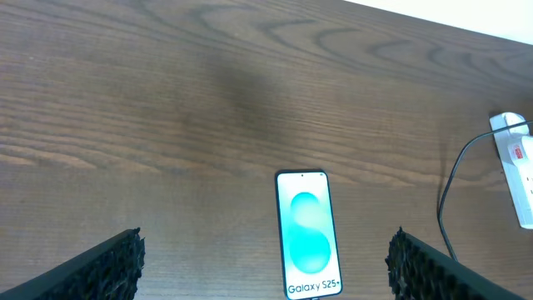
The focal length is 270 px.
How far is the phone near x=308, y=238 from the end effector fingertips in cm? Tell me briefly.
Answer:
My estimate: 27.1 cm.
